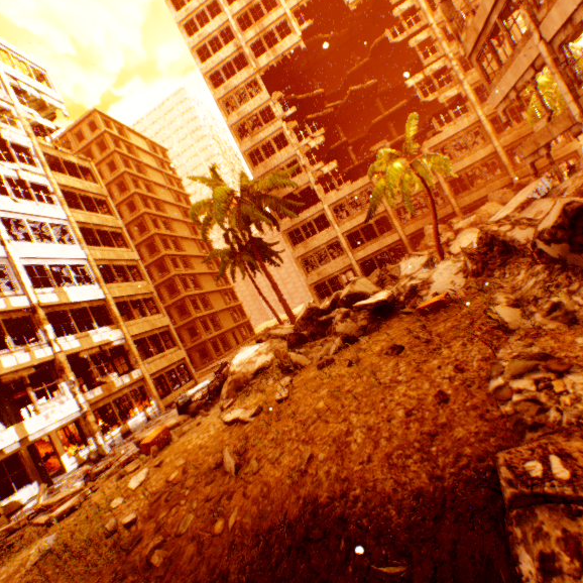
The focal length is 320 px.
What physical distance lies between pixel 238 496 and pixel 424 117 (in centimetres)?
4597

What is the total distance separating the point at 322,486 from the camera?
13.0 feet

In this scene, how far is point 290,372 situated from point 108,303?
18727mm

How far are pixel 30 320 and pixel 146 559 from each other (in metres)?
17.1

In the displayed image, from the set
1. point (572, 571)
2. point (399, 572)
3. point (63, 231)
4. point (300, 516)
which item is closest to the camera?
point (572, 571)

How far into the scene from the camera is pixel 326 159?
1498 inches

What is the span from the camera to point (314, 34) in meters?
35.4

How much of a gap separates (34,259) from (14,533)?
1404 cm

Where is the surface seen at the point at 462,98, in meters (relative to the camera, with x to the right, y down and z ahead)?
(14.84, -16.73, 28.06)

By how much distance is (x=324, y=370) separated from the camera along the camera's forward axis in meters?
6.51

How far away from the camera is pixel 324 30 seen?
117ft

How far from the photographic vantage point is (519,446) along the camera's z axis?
112 inches

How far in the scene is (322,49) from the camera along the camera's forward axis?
33754 millimetres

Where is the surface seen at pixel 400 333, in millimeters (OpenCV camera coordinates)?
(2046, 787, 6023)

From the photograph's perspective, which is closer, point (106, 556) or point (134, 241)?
point (106, 556)

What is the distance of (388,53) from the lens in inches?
1362

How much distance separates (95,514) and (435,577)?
6.57m

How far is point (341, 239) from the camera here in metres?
31.1

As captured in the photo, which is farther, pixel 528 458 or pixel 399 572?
pixel 399 572

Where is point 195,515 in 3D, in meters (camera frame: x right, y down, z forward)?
(-1.51, 3.52, 5.05)

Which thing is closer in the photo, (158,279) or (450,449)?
(450,449)

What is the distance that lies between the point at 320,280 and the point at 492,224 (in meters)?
26.1

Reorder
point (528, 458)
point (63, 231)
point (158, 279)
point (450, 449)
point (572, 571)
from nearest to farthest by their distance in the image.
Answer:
1. point (572, 571)
2. point (528, 458)
3. point (450, 449)
4. point (63, 231)
5. point (158, 279)
